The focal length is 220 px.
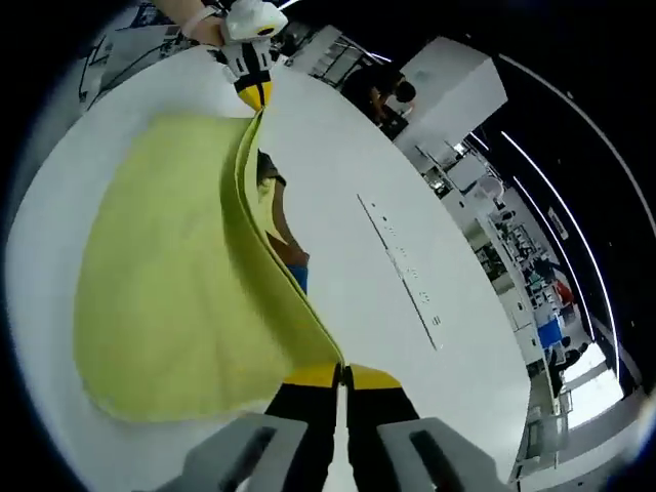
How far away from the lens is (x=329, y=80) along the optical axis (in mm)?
4215

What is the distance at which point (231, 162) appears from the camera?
20.9cm

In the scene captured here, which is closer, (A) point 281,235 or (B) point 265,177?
(A) point 281,235

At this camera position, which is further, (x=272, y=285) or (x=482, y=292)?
(x=482, y=292)

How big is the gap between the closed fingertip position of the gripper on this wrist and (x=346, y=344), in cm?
7.1

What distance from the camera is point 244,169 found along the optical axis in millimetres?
201

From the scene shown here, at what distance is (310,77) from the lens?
1190 mm

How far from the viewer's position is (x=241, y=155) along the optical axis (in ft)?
0.694

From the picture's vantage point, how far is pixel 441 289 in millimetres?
379

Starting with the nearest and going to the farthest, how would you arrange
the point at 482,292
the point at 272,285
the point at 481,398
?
the point at 272,285
the point at 481,398
the point at 482,292

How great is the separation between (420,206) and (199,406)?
653 millimetres

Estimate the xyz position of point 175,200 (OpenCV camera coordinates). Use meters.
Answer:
(-0.149, -0.056, 0.149)

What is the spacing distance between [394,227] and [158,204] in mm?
369

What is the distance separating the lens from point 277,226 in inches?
8.61

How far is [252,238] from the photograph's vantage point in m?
0.164

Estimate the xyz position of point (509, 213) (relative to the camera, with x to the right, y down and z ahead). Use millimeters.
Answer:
(4703, -1347, 4505)

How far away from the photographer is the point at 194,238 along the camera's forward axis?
0.146 m

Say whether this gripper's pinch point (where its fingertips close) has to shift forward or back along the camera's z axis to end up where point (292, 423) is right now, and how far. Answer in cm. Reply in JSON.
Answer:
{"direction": "back", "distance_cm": 7.4}

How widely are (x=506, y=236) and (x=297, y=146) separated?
5.172 meters

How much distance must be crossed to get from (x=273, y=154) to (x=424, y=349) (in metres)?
0.362

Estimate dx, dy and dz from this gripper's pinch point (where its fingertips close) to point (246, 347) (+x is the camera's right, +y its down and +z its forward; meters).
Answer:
(-0.075, 0.004, 0.003)

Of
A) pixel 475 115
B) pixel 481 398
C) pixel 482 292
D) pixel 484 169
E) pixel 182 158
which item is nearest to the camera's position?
pixel 182 158

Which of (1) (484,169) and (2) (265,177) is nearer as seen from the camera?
(2) (265,177)

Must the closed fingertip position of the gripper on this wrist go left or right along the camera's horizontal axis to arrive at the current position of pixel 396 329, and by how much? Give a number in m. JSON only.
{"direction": "right", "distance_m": 0.057}

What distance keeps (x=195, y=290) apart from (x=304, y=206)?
180 mm

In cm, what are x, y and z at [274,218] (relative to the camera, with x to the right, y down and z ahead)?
(-7.0, -4.7, 22.1)

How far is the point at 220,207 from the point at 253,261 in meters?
0.070
